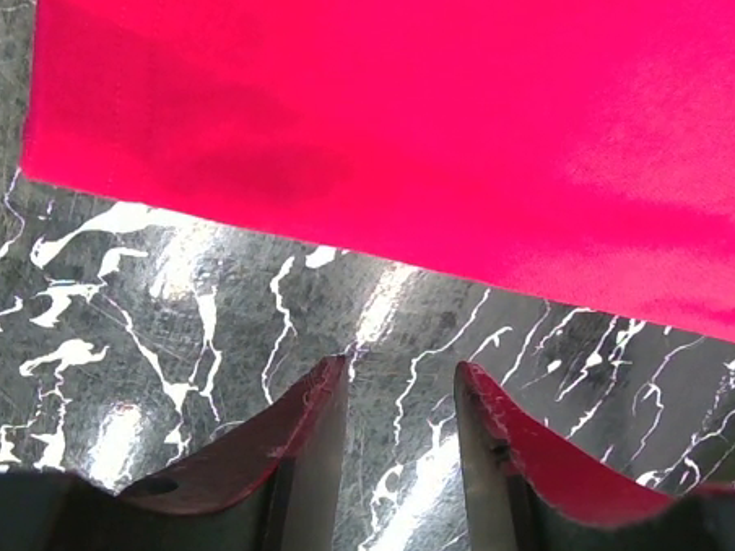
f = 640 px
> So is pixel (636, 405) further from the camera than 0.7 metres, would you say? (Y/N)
N.
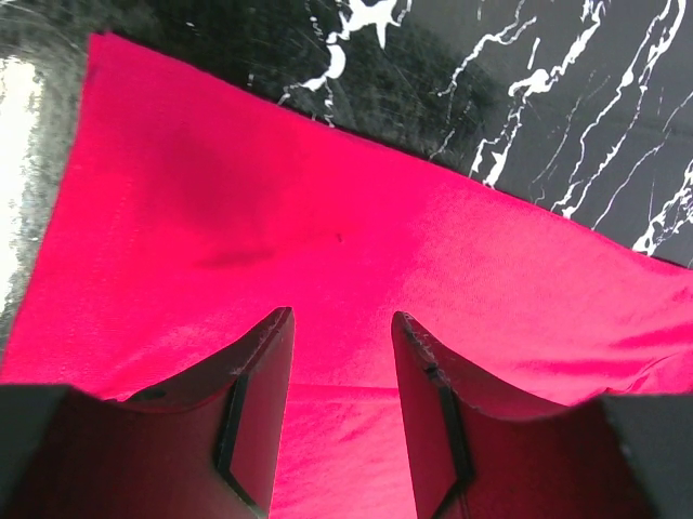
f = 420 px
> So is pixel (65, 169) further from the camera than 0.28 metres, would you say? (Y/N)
N.
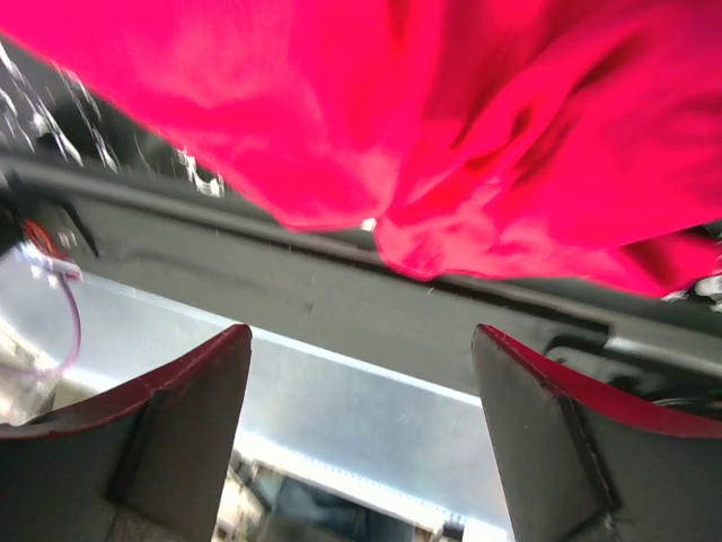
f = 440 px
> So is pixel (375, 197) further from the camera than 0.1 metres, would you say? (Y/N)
Y.
